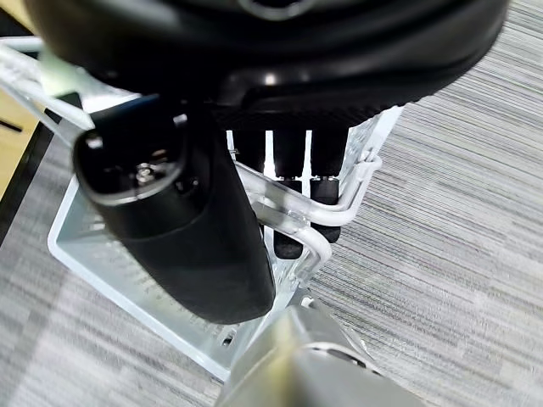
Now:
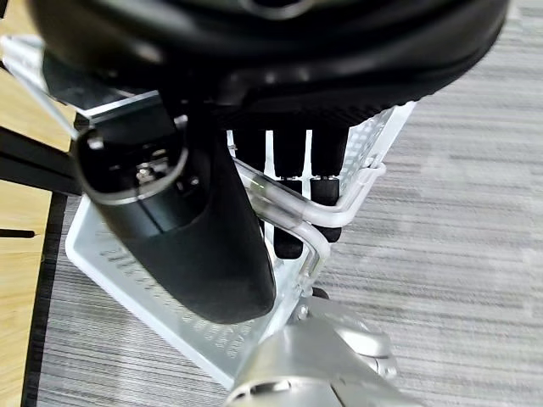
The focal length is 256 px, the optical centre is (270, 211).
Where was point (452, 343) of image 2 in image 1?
[376, 355]
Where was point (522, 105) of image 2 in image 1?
[527, 153]
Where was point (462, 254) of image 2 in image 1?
[416, 277]
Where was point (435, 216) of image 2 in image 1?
[403, 233]
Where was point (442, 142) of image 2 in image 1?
[435, 164]
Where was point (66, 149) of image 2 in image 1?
hidden
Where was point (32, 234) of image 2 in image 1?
[23, 129]
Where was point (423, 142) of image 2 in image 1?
[417, 160]
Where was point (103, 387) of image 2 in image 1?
[47, 291]
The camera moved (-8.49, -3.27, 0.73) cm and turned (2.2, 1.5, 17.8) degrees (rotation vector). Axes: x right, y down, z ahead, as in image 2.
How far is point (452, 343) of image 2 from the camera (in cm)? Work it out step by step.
Match in image 1: (376, 355)
Lens distortion: small
Corrected for the turn = (376, 355) rotated by (-2.2, -1.5, -17.8) degrees = (411, 327)
Parallax in x = 411 - 452 = -41 px
Pixels from centre = 411 - 270 = 141 px
Depth = (focal length · move right - pixels from centre · move ahead) / parallax = (256 · (-8.49) - 141 · 0.73) / (-41) = (-2173.44 - 102.93) / (-41) = -2276.37 / (-41) = 55.5 cm
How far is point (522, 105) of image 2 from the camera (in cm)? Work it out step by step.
Match in image 1: (527, 153)
Lens distortion: small
Corrected for the turn = (527, 153) rotated by (-2.2, -1.5, -17.8) degrees = (484, 93)
Parallax in x = 484 - 522 = -38 px
Pixels from centre = 484 - 270 = 214 px
Depth = (focal length · move right - pixels from centre · move ahead) / parallax = (256 · (-8.49) - 214 · 0.73) / (-38) = (-2173.44 - 156.22) / (-38) = -2329.66 / (-38) = 61.3 cm
